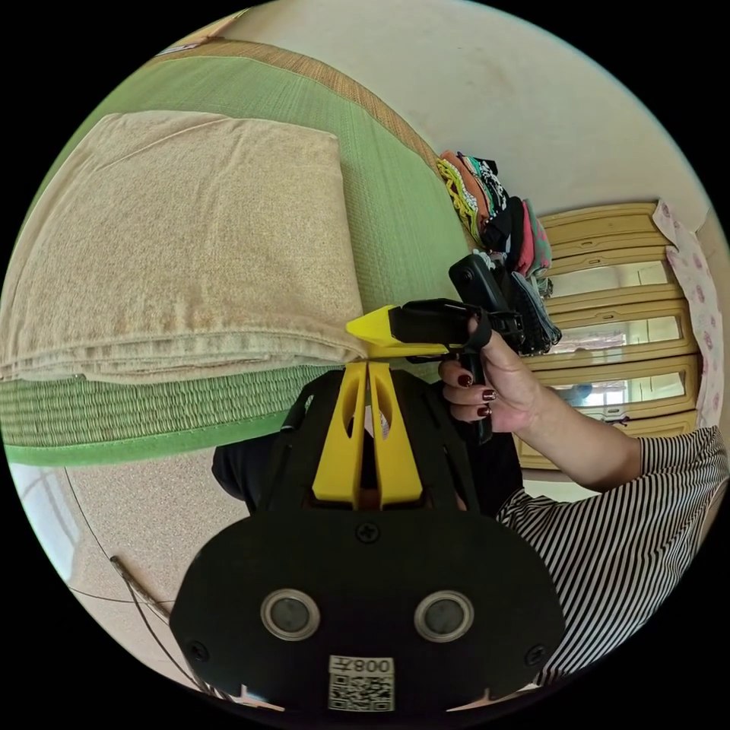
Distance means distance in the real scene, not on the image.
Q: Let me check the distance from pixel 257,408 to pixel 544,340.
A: 157.6 centimeters or so.
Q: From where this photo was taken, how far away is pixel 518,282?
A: About 107.0 centimeters from the camera.
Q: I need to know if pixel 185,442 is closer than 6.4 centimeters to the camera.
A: No.
